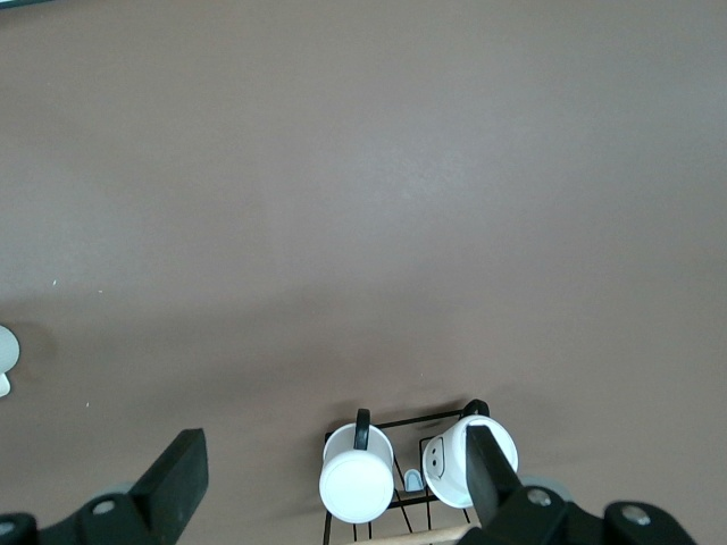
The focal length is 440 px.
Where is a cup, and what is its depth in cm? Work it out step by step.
Pixel: (357, 477)
Endpoints: (323, 466), (391, 466)
Size in pixels = 391 - 323 = 68 px
Actual size ≈ 8.2 cm
Distance = focal length * actual size / size in pixels = 440 * 8.2 / 68 = 53.1 cm
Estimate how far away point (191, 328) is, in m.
0.638
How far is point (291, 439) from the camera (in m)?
0.662
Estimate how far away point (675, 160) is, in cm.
62.1
